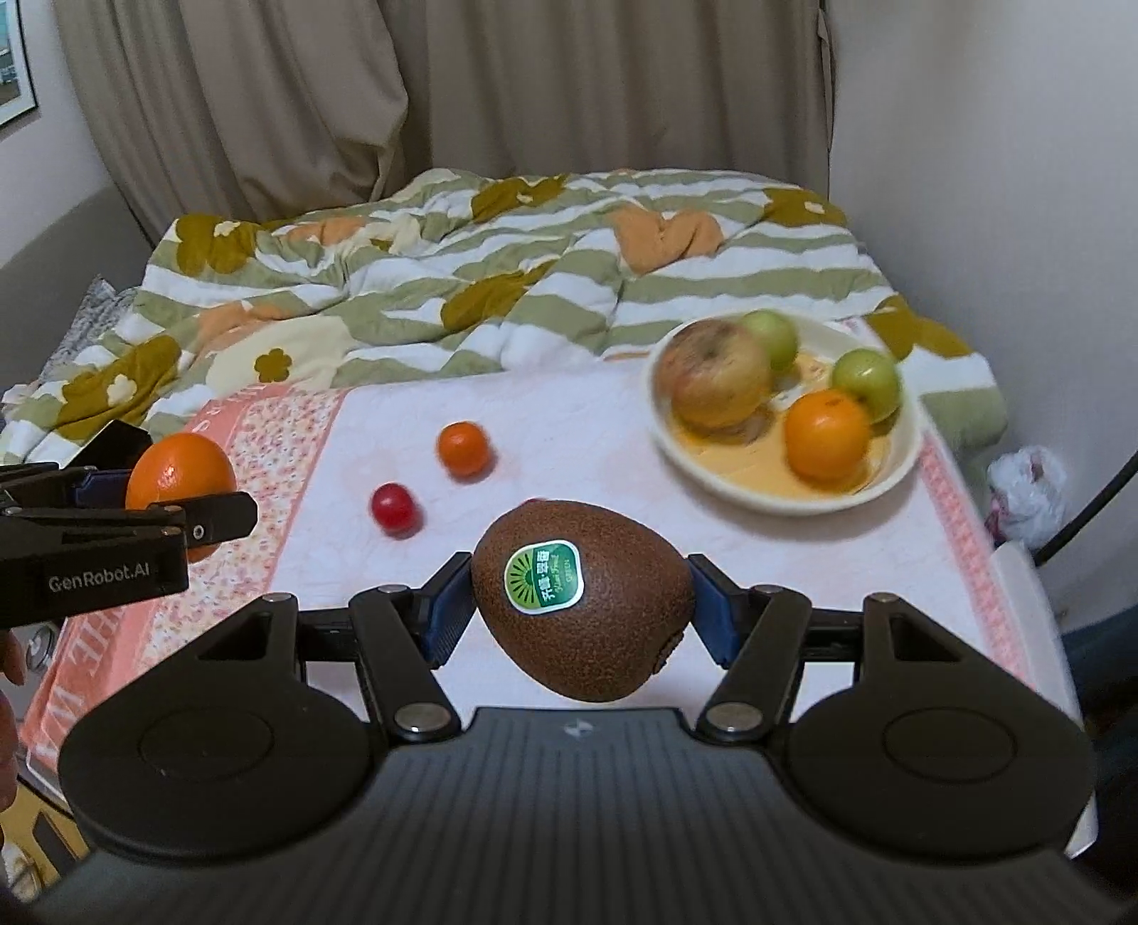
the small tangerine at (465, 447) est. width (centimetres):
3.5
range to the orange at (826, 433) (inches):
11.6
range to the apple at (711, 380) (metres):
0.321
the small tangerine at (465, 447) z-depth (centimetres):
34.7
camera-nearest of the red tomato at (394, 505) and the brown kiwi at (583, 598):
brown kiwi
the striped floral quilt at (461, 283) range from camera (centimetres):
89.3
